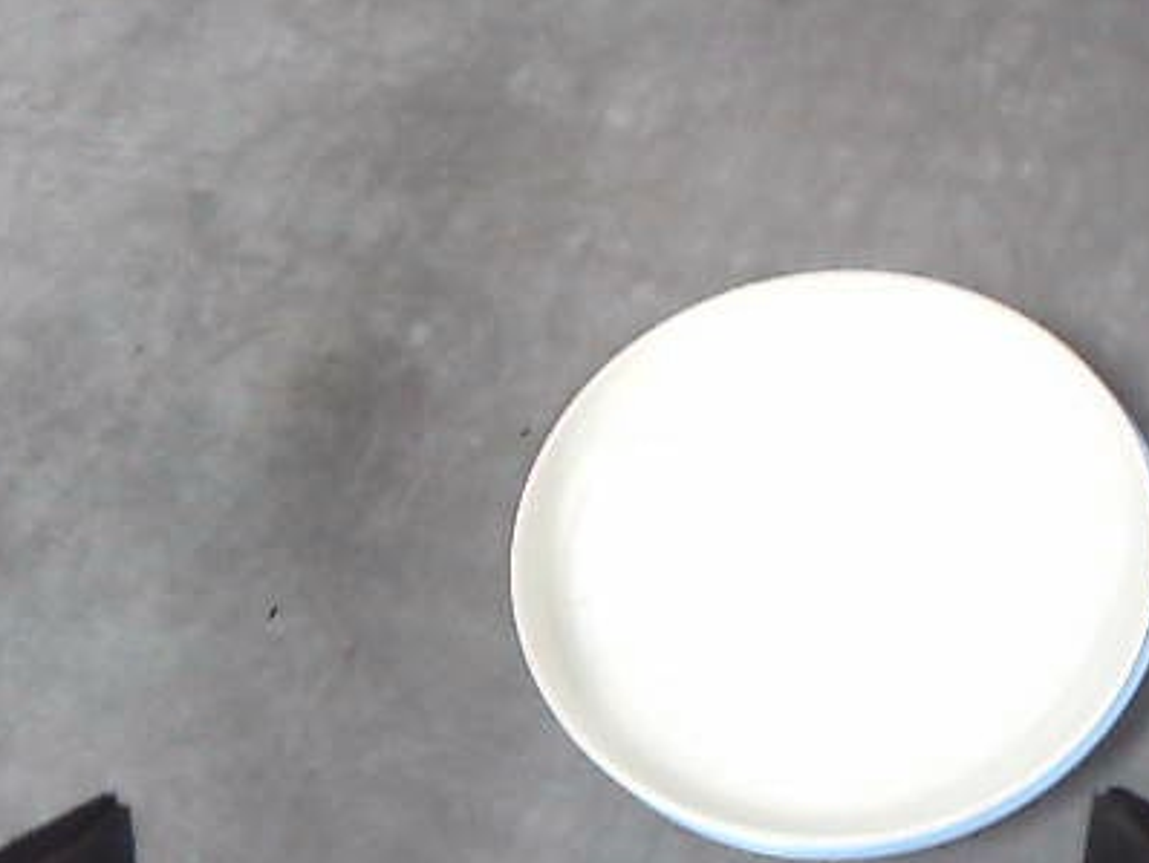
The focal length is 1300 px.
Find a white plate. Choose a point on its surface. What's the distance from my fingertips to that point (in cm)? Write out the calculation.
Where the fingertips would meet: at (619, 833), depth ≈ 12.3 cm
White plate: at (838, 555), depth ≈ 43.6 cm
Forward = object depth - fingertip depth = 43.6 - 12.3 = 31.3 cm
Right of the fingertips ≈ 7.6 cm
Down from the fingertips ≈ -1.8 cm
Straight-line distance = √(forward² + right² + down²) = √(31.3² + 7.6² + (-1.8)²) = 32.3 cm
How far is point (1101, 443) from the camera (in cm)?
40.8
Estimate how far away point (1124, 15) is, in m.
0.512
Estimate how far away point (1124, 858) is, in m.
0.113
